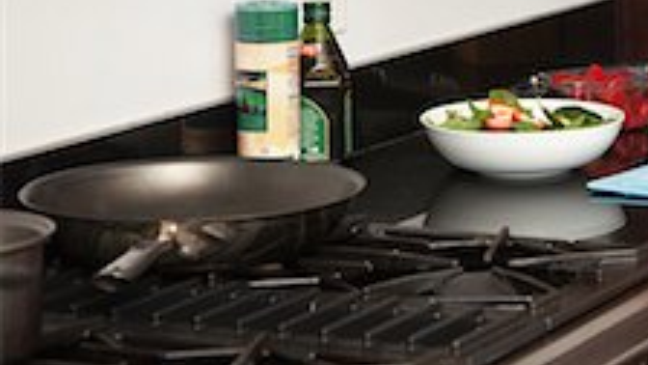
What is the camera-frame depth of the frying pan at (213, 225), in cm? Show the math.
Edge pixels: (26, 209), (367, 183)
True size across the view ~ 35.8 cm
Size in the image = sqrt((367 - 26)**2 + (209 - 183)**2) = 342 px
Focal length ~ 2280 px
Depth = focal length * true size / size in the image = 2280 * 35.8 / 342 = 238.7 cm
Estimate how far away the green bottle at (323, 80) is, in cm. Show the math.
Edge pixels: (327, 0), (327, 161)
True size across the view ~ 20.2 cm
Size in the image = 161 - 0 = 161 px
Depth = focal length * true size / size in the image = 2280 * 20.2 / 161 = 286.1 cm
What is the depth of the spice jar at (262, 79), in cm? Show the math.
Edge pixels: (266, 0), (266, 159)
True size across the view ~ 19.2 cm
Size in the image = 159 - 0 = 159 px
Depth = focal length * true size / size in the image = 2280 * 19.2 / 159 = 275.3 cm
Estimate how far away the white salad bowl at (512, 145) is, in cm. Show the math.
Edge pixels: (419, 123), (623, 123)
True size across the view ~ 25.0 cm
Size in the image = 623 - 419 = 204 px
Depth = focal length * true size / size in the image = 2280 * 25.0 / 204 = 279.4 cm
